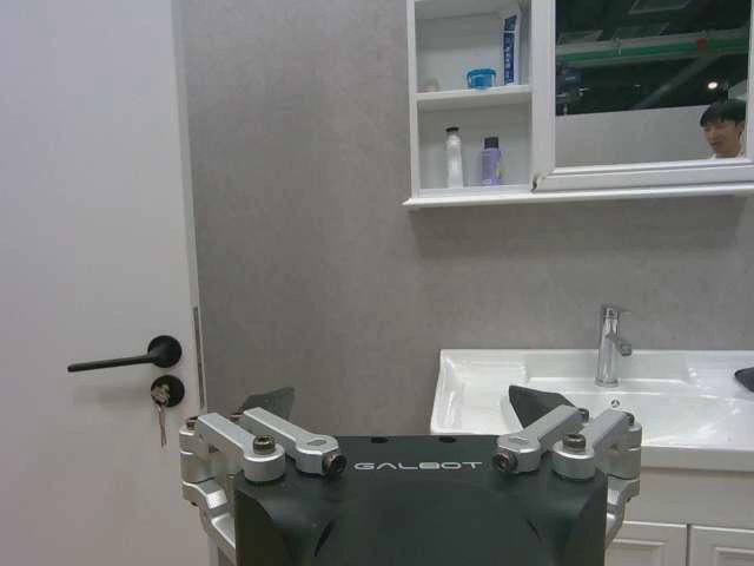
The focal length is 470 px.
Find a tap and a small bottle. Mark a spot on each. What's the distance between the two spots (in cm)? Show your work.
Tap: pixel (614, 347), depth: about 114.1 cm
Small bottle: pixel (454, 140), depth: about 117.1 cm
Gap in the image plane: about 65.0 cm
Depth gap = 117.1 - 114.1 = 3.0 cm
Total distance = sqrt(gap in the image plane^2 + depth gap^2) = sqrt(65.0^2 + 3.0^2) = 65.1 cm
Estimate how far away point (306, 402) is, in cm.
133.0
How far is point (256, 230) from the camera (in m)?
1.307
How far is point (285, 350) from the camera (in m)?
1.326
